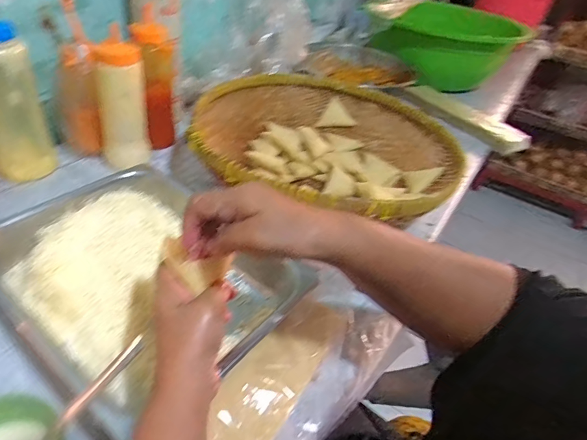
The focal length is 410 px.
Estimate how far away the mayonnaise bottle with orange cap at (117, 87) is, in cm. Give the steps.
Edge pixels: (113, 23), (130, 167)
Real size ≈ 23.0 cm
Size in pixels = sqrt((130 - 113)^2 + (167 - 23)^2) = 145 px
Depth = focal length * real size / size in pixels = 410 * 23.0 / 145 = 65.0 cm
